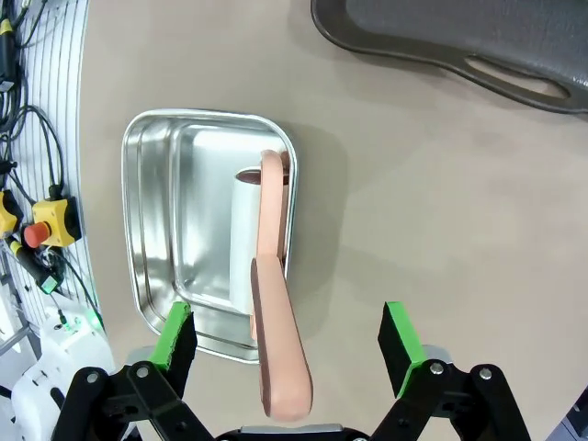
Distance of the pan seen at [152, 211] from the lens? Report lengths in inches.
approximately 10.1 inches

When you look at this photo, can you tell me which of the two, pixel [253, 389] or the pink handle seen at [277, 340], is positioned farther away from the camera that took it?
pixel [253, 389]

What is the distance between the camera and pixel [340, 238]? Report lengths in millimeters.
approximately 255 millimeters

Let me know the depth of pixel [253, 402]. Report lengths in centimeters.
approximately 34.0 centimeters

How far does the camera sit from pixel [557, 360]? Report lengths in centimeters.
approximately 24.0 centimeters

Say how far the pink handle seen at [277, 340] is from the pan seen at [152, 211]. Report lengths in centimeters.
approximately 17.8 centimeters

